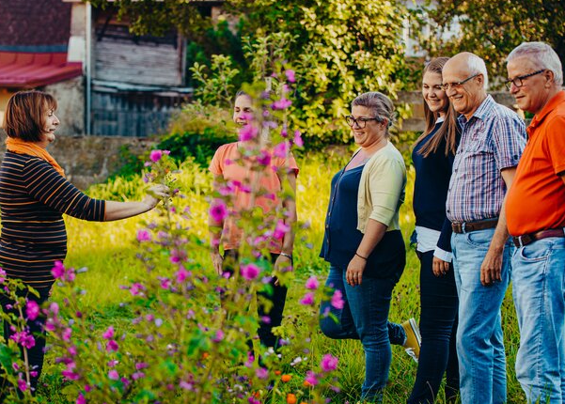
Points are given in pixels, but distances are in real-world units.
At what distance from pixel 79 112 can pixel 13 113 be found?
15.0 m

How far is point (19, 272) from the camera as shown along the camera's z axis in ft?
11.4

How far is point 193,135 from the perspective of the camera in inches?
437

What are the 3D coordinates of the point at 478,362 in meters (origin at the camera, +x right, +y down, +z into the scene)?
(0.86, 0.71, 3.25)

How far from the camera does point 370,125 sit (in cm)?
389

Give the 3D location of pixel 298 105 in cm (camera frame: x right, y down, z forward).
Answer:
(23, -136, 1039)

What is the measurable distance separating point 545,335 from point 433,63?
1539mm

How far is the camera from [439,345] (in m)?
3.60

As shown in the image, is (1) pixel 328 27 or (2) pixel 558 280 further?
(1) pixel 328 27

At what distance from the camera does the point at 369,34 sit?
10.3 m

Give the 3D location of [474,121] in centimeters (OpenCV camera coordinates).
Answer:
(87, -36, 335)

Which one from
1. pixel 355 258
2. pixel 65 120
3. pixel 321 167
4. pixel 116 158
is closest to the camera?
pixel 355 258

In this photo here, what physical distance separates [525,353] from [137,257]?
1685mm

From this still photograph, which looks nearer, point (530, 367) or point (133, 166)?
point (530, 367)

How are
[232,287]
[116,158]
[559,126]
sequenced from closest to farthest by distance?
[232,287] < [559,126] < [116,158]

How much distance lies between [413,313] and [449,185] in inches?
88.2

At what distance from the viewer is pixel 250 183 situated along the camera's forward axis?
240 centimetres

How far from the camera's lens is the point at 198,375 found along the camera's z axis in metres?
2.21

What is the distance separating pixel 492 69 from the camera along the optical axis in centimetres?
1123

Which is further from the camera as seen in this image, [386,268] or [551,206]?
[386,268]

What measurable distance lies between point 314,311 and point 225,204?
1.67 feet

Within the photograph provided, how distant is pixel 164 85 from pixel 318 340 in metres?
15.4

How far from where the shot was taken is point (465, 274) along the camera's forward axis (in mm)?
3254
